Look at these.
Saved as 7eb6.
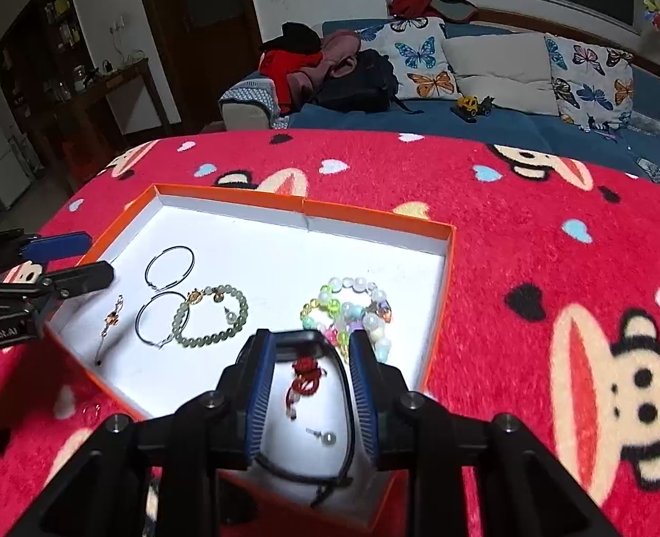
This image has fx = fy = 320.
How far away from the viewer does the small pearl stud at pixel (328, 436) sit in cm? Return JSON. {"answer_cm": 15.4}
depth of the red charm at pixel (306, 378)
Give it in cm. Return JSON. {"answer_cm": 17.3}
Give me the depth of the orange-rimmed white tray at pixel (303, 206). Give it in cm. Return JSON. {"answer_cm": 24.6}
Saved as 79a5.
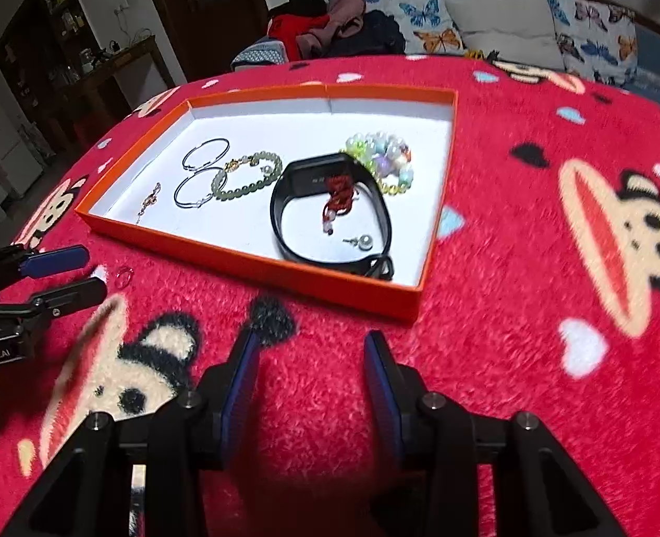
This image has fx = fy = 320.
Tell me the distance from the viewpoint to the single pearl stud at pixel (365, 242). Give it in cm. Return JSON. {"answer_cm": 17.2}
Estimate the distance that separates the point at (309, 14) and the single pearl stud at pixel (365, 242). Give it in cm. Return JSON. {"answer_cm": 147.6}
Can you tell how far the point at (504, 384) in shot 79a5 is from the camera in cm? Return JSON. {"answer_cm": 12.0}
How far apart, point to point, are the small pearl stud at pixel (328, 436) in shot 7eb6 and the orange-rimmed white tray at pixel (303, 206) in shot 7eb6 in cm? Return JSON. {"answer_cm": 16.7}
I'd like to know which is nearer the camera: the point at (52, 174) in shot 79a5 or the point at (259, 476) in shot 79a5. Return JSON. {"answer": "point at (259, 476) in shot 79a5"}
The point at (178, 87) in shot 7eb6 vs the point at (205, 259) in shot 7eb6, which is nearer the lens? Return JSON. {"answer": "point at (205, 259) in shot 7eb6"}
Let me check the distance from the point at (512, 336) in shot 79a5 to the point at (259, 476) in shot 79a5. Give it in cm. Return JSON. {"answer_cm": 13.1}
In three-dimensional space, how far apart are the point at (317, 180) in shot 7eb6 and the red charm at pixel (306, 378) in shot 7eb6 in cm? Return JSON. {"answer_cm": 20.5}
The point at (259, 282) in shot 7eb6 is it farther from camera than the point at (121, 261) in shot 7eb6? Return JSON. {"answer": false}
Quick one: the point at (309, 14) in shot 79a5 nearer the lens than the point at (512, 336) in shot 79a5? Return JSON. {"answer": false}
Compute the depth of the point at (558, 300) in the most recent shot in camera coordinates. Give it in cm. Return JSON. {"answer_cm": 13.6}
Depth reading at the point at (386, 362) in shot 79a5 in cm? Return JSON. {"answer_cm": 10.1}
